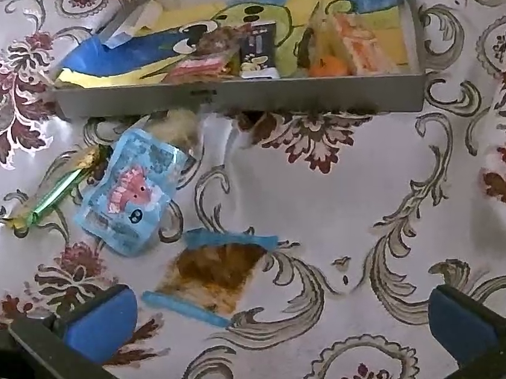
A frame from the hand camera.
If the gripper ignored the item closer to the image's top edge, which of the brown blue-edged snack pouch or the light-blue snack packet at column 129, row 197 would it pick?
the brown blue-edged snack pouch
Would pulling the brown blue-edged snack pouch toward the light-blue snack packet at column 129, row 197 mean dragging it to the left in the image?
yes
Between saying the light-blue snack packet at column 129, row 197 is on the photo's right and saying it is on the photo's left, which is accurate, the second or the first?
the second
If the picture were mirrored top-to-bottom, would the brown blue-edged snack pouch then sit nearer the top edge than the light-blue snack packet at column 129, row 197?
yes
